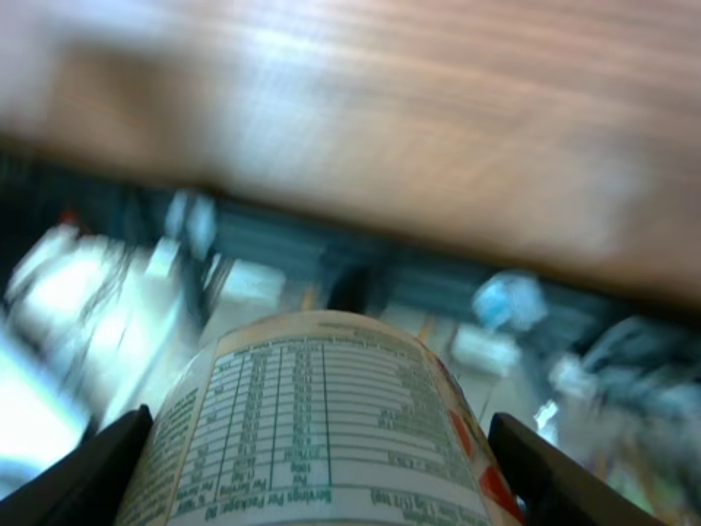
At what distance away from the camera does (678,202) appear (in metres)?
0.236

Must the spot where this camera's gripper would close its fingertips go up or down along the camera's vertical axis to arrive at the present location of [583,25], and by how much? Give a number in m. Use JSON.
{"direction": "up", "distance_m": 0.128}

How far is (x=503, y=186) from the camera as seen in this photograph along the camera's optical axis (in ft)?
0.836

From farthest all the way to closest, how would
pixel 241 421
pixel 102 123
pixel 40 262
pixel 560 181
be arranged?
pixel 40 262 → pixel 102 123 → pixel 560 181 → pixel 241 421

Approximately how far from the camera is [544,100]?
0.216 meters

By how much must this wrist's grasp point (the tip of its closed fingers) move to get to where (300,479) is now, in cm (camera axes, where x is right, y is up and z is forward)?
(-0.1, 0.6, -3.3)

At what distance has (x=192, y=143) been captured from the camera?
0.288 meters

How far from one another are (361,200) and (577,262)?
0.130m

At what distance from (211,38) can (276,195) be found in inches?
3.99

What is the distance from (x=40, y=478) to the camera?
6.3 centimetres

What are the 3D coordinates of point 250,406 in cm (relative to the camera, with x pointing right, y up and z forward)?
(-1.6, -2.2, 7.3)

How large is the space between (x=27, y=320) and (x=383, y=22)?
1.041ft

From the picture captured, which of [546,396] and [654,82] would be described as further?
[546,396]

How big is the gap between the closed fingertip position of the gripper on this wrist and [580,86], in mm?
189

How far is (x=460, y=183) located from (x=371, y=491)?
22.0 centimetres

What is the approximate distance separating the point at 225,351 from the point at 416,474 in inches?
1.62

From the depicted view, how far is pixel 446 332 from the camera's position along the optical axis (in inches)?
12.91

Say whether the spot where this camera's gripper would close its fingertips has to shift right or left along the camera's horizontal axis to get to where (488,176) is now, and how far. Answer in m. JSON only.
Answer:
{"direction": "right", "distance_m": 0.078}

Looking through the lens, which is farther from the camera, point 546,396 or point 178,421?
point 546,396

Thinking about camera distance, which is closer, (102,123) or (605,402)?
(102,123)

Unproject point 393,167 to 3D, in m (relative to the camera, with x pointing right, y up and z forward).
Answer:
(0.023, 0.053, 0.264)

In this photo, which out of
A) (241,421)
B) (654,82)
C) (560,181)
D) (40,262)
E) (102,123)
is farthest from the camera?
(40,262)

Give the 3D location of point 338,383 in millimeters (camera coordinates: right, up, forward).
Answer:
(-2, -20, 77)

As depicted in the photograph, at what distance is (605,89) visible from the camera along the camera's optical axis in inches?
8.09

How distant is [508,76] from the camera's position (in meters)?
0.212

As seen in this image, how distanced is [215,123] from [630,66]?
20.6 centimetres

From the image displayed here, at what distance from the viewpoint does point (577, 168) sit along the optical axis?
237 mm
